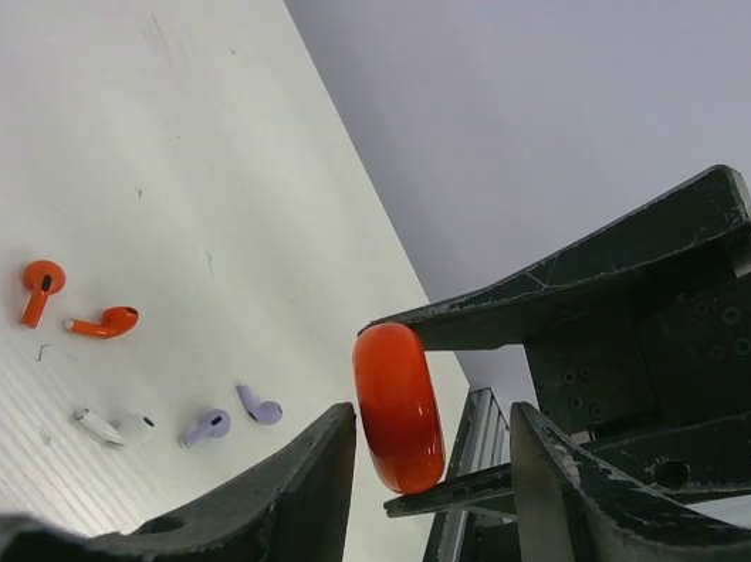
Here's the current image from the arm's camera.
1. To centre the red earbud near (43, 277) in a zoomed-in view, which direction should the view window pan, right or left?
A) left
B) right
A
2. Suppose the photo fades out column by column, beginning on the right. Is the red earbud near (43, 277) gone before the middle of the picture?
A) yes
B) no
B
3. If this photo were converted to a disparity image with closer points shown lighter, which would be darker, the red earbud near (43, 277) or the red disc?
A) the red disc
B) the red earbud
B
